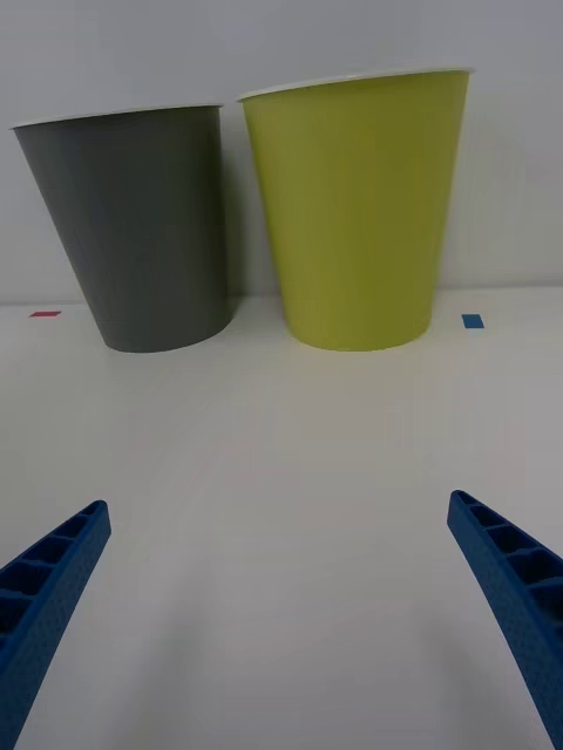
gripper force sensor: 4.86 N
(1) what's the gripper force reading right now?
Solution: 4.86 N
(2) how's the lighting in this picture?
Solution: it's soft and a bit dim, with faint shadows on the white surface.
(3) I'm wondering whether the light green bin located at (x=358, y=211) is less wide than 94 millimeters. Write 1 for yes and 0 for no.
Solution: 0
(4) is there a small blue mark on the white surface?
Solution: yes, there is
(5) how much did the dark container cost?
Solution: can't tell from the photo
